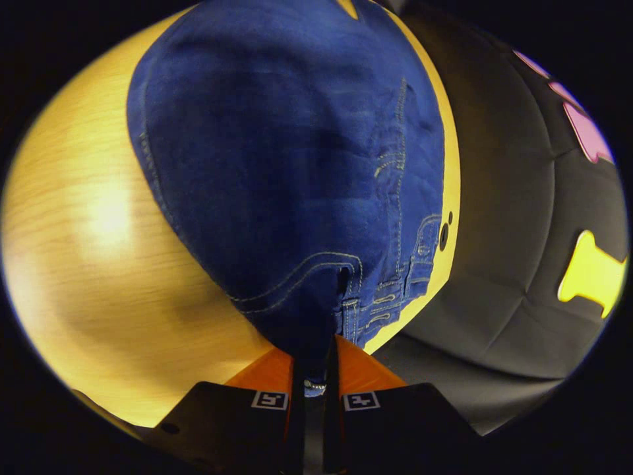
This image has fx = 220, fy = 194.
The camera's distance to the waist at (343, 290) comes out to 124mm.
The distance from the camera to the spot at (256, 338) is 104mm.
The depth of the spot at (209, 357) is 85mm.
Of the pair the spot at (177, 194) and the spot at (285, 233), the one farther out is the spot at (285, 233).
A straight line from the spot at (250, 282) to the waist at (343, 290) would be 60mm long.
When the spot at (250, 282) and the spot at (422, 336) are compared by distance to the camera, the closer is the spot at (250, 282).
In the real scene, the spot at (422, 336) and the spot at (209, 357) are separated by 662mm, point to point.
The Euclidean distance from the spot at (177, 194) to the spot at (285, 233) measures 50mm.
